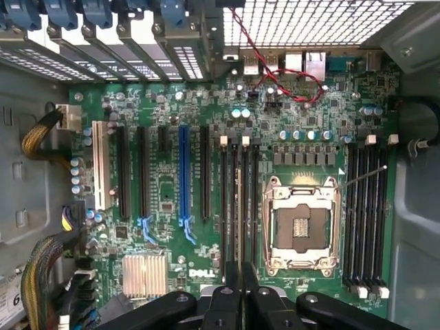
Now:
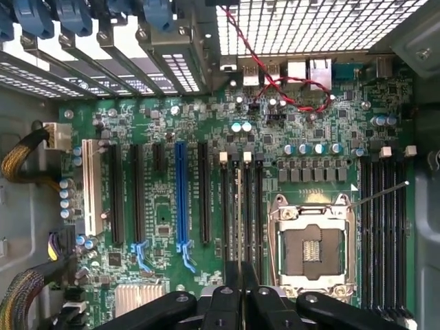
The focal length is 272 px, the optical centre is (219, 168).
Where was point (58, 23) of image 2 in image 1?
[81, 15]
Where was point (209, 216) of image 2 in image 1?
[209, 194]
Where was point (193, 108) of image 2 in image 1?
[196, 94]
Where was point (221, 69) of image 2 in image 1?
[224, 58]
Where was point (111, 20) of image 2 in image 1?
[129, 14]
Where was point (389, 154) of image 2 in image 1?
[374, 141]
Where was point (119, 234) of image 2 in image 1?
[126, 209]
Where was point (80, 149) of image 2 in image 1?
[90, 130]
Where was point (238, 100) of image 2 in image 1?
[239, 87]
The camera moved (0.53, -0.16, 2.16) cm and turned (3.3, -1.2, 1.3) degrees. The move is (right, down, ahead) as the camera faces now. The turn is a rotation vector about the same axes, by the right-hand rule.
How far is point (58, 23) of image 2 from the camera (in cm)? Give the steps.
Same point in image 1: (81, 15)
Lens distortion: small
Without the rotation = (81, 15) rotated by (-3.3, 1.2, -1.3) degrees = (89, 39)
Parallax in x = 89 - 58 = 31 px
Pixels from centre = 89 - 219 = -130 px
Depth = (focal length * move right - pixels from centre * move ahead) / parallax = (272 * 0.53 - (-130) * 2.16) / 31 = (144.16 - (-280.8)) / 31 = 424.96 / 31 = 13.7 cm
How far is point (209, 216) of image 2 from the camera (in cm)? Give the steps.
Same point in image 1: (209, 194)
Lens distortion: small
Without the rotation = (209, 194) rotated by (-3.3, 1.2, -1.3) degrees = (215, 210)
Parallax in x = 215 - 209 = 6 px, too small to triangulate
Estimated depth ≈ 24.7 cm
